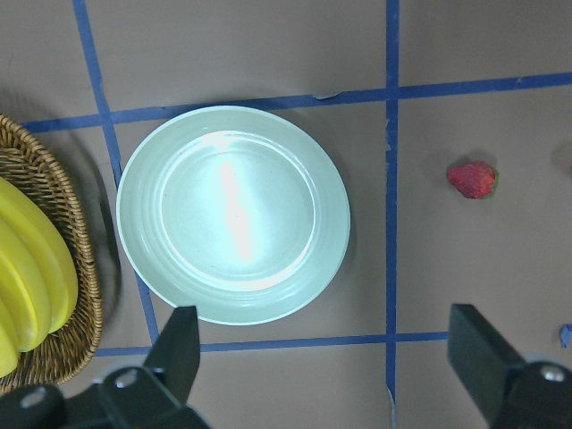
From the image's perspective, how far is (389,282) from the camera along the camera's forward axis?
39.5 cm

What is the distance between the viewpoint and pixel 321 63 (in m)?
0.329

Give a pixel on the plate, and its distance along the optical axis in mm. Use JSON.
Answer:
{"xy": [232, 214], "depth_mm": 368}

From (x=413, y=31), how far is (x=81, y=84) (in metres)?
0.267

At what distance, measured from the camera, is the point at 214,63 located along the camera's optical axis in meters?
0.330

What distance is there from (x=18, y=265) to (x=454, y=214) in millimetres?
359

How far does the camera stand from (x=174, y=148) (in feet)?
1.120

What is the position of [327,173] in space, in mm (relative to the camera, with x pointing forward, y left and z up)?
(341, -28, 32)

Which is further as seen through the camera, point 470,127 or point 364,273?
point 364,273

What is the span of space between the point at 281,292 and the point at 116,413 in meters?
0.302

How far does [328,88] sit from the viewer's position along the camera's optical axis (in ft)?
1.100

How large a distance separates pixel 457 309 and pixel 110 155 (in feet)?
1.039

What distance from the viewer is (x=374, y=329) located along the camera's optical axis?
1.357ft

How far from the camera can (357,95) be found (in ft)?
1.104

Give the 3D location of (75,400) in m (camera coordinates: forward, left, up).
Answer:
(0.099, 0.052, -0.045)

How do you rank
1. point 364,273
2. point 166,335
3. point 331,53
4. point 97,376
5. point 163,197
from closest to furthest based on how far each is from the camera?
point 166,335 → point 331,53 → point 163,197 → point 364,273 → point 97,376

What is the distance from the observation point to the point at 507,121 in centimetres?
34.1
